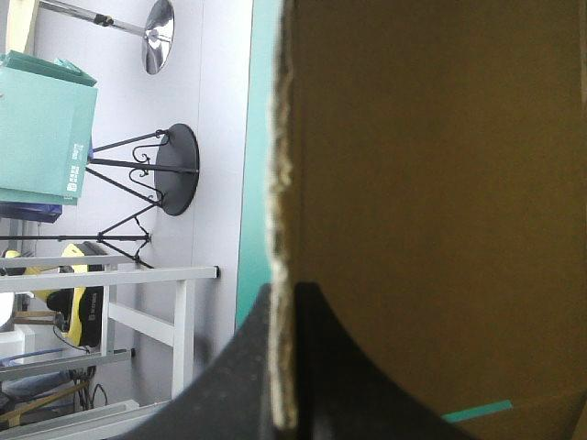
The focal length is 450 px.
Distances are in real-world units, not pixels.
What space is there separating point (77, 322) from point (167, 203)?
2.472ft

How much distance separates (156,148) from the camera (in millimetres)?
2314

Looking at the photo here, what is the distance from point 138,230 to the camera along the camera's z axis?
2396 mm

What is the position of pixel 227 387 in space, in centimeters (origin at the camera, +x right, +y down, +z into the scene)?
(-1.0, 3.0, 7.1)

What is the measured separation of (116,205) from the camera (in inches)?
104.84

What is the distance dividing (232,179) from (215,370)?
1.735 metres

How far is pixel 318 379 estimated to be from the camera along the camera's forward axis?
0.243ft

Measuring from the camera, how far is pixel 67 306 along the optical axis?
238.3 centimetres

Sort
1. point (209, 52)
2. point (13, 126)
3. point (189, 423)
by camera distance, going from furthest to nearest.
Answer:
point (209, 52), point (13, 126), point (189, 423)

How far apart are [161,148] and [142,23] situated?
0.765 metres

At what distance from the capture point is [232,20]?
186.2cm

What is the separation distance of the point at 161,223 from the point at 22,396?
3.690ft

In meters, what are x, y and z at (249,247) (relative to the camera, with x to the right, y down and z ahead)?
(-0.044, 0.055, 0.497)

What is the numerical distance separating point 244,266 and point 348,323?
1.166 ft

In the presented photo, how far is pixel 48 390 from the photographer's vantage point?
240.8 cm

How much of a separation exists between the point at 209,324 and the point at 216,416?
1.878 meters

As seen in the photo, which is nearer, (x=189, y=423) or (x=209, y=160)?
(x=189, y=423)

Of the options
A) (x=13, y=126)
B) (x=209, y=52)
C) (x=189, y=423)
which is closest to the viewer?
(x=189, y=423)

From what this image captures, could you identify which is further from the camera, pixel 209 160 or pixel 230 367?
pixel 209 160

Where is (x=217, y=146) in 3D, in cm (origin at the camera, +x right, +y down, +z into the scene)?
(-30.1, -21.5, 189.7)

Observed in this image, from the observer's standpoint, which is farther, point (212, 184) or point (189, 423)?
point (212, 184)

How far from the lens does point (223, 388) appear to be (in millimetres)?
71

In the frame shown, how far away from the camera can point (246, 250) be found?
0.501 m
